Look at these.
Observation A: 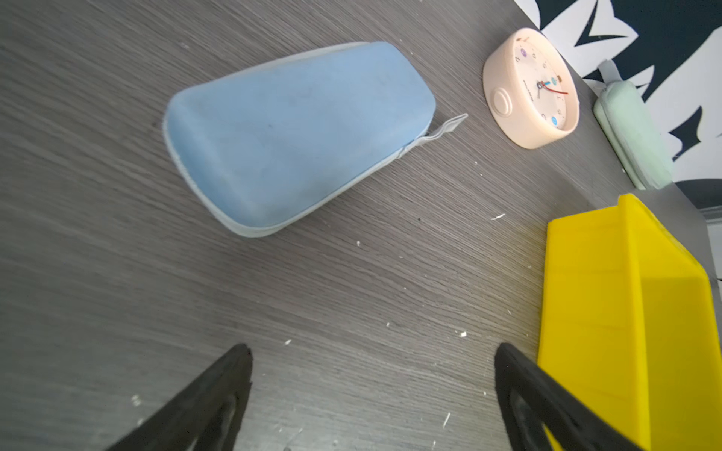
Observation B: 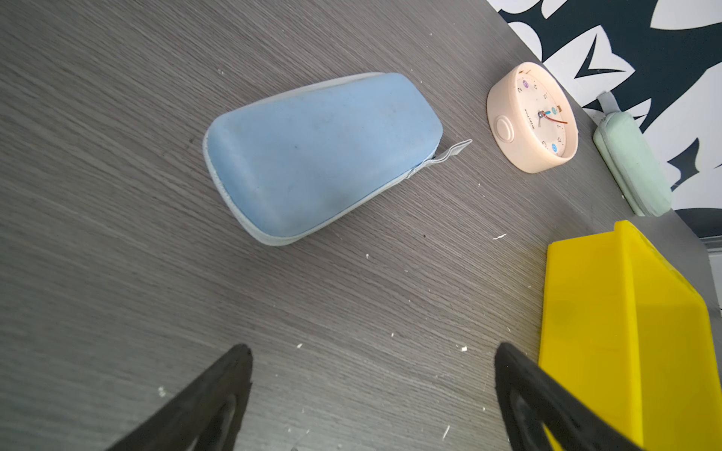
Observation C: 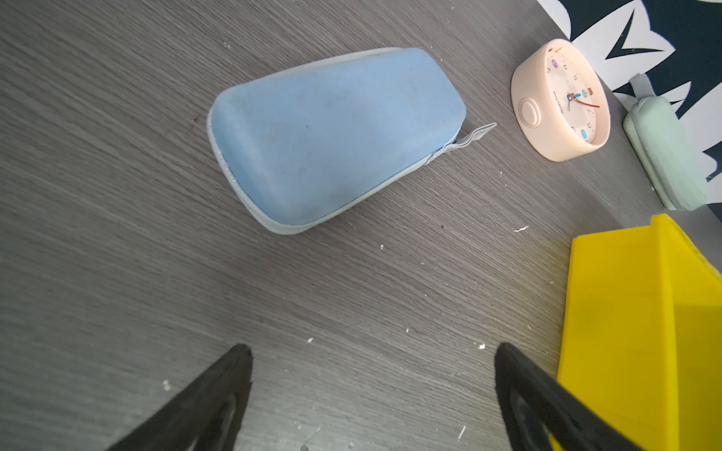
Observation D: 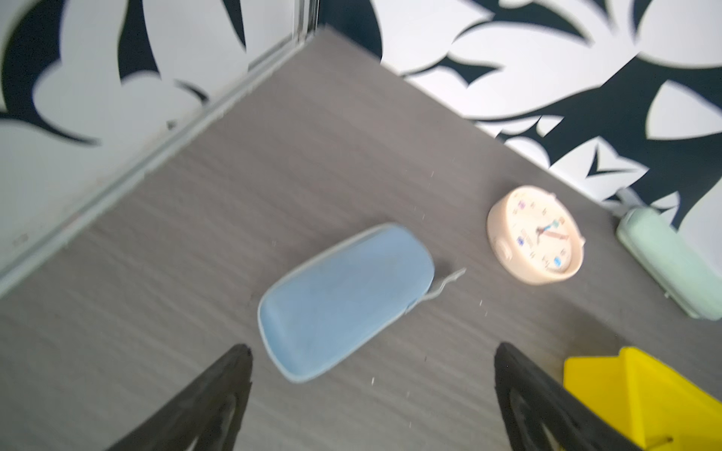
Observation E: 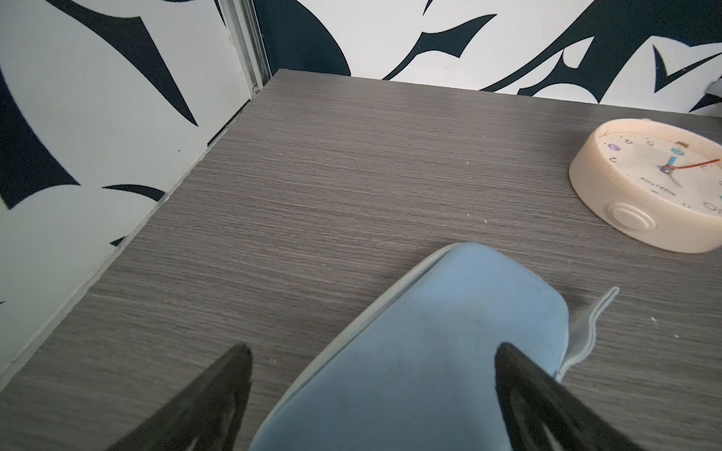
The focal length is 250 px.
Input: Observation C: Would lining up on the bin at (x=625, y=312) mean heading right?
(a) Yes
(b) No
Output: (a) Yes
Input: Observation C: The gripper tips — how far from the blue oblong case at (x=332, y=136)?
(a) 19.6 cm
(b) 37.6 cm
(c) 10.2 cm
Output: (c) 10.2 cm
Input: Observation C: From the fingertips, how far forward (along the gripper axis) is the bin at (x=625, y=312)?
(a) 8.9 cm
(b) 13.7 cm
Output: (a) 8.9 cm
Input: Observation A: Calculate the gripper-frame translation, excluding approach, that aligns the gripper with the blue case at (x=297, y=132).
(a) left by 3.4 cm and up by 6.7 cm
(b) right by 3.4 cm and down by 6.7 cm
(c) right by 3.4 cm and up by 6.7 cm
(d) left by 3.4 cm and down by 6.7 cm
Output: (a) left by 3.4 cm and up by 6.7 cm
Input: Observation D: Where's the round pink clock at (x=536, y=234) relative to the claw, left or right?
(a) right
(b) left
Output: (a) right
